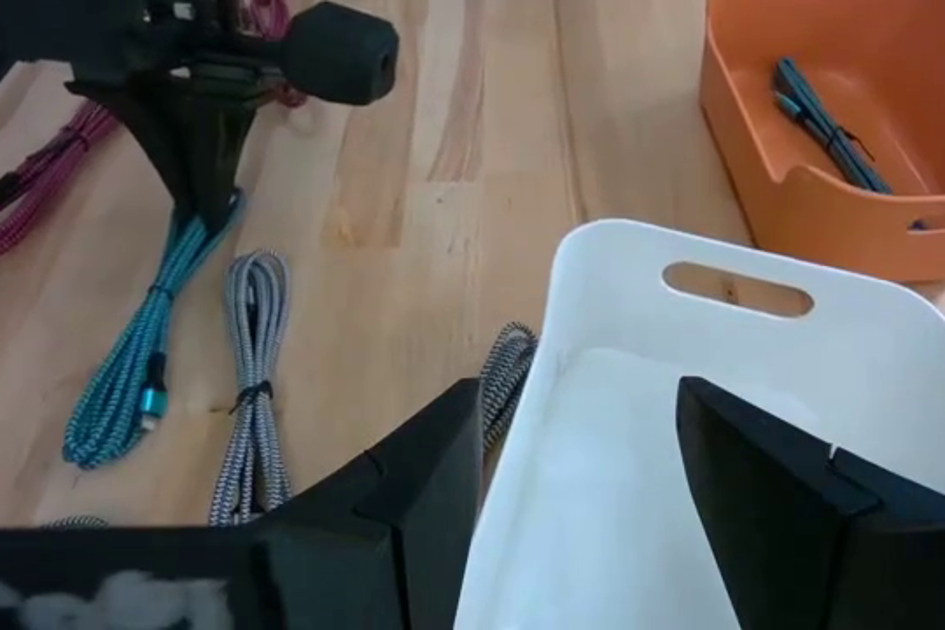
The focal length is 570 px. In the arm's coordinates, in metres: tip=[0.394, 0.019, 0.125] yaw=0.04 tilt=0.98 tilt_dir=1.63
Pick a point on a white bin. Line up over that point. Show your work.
White bin: pixel (590, 559)
Going straight down, the gripper lands at: (577, 563)
Offset right in the image ≈ 0.005 m
Offset up in the image ≈ 0.002 m
Image right, in the arm's axes = (cos(yaw), sin(yaw)) = (cos(0.04), sin(0.04)) = (0.999, 0.040)
Image up, in the arm's axes = (-sin(yaw), cos(yaw)) = (-0.040, 0.999)
Move = offset right × image right + offset up × image up = 0.005 × (0.999, 0.040) + 0.002 × (-0.040, 0.999) = (0.005, 0.002) m
New position = tip + move = (0.394, 0.019) + (0.005, 0.002) = (0.399, 0.021) m
Length of the move = √(0.005² + 0.002²) = 0.005 m
Lined up already (within 0.02 m)? 0.005 < 0.02, so yes
